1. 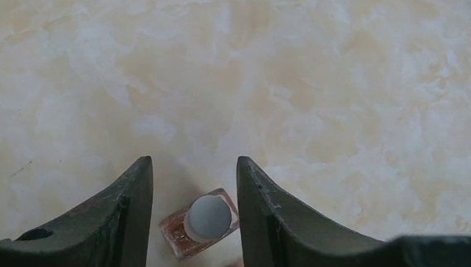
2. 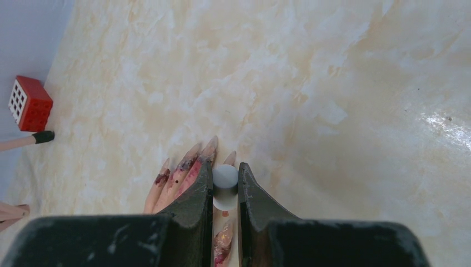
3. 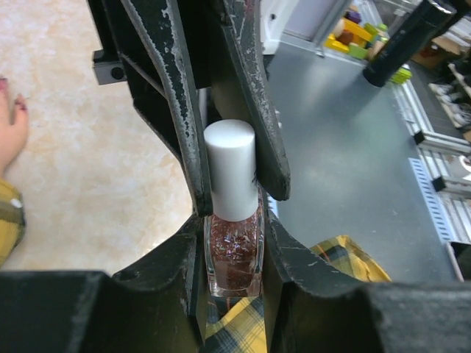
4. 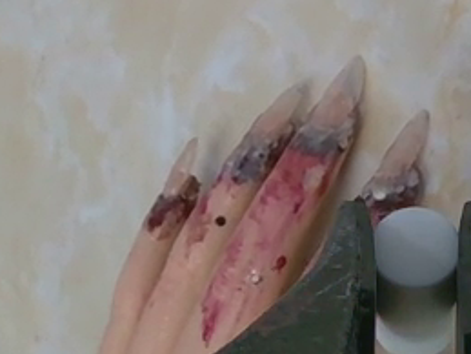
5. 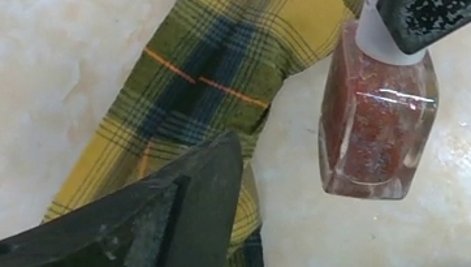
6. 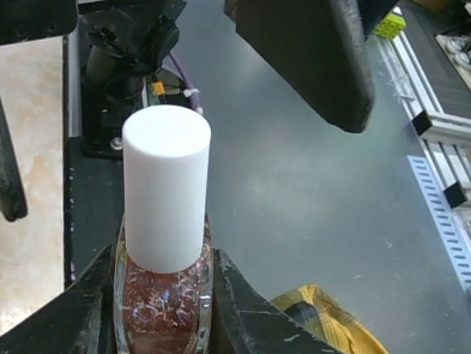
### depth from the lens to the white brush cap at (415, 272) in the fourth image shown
Depth: 12.4 centimeters.

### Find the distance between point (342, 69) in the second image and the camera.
It's roughly 16.2 centimeters from the lens.

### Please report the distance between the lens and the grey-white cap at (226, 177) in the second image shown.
The grey-white cap at (226, 177) in the second image shown sits about 12.9 centimeters away.

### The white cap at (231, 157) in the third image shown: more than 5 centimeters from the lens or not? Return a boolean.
true

